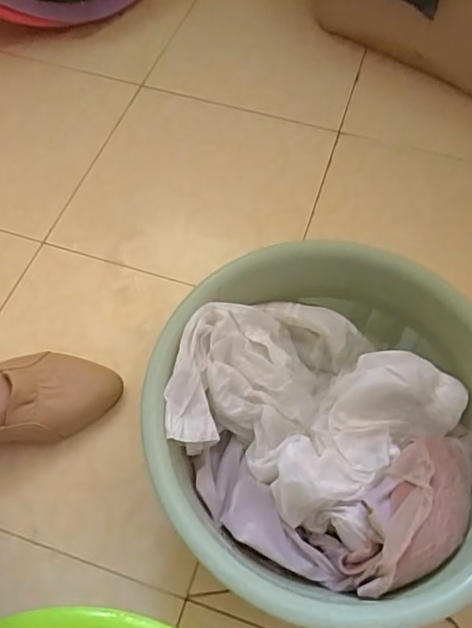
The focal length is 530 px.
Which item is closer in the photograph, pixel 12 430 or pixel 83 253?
pixel 12 430

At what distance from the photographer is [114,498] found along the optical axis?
0.506m

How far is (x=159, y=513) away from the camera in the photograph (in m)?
0.497

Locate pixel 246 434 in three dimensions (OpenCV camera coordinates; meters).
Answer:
(0.009, 0.105, 0.469)

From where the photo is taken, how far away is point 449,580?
1.246 ft

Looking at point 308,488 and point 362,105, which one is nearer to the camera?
point 308,488

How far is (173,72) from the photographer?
0.815 meters

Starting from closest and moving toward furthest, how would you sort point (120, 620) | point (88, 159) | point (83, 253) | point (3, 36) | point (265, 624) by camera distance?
point (120, 620) < point (265, 624) < point (83, 253) < point (88, 159) < point (3, 36)

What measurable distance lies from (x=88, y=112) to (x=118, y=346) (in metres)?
0.393

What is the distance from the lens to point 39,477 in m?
0.522

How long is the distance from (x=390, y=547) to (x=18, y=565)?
325 mm

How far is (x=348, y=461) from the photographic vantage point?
16.98 inches

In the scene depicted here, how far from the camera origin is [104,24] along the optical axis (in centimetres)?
83.8

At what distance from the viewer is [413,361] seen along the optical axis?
0.457 meters

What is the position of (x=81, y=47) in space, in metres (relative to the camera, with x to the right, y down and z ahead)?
(-0.244, -0.422, 0.829)

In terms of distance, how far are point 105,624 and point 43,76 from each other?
76.0cm

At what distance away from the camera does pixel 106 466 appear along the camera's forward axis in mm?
520

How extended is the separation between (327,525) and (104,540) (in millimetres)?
207

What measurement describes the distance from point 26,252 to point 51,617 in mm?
420

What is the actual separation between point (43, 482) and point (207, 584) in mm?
183

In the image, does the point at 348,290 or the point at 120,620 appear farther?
the point at 348,290

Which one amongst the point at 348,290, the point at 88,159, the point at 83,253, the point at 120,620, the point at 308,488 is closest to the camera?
the point at 120,620

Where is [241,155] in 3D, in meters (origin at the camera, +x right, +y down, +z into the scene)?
(0.007, -0.225, 0.745)
